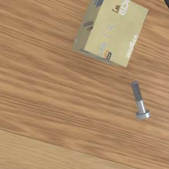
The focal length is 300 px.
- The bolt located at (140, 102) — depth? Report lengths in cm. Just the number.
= 47
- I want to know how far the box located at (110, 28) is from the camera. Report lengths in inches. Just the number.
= 15
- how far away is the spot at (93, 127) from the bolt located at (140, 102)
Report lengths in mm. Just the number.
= 83
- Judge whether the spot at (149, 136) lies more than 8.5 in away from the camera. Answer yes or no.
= Yes.
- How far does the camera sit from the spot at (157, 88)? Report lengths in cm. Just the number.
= 50
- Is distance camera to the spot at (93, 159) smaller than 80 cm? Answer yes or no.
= No.
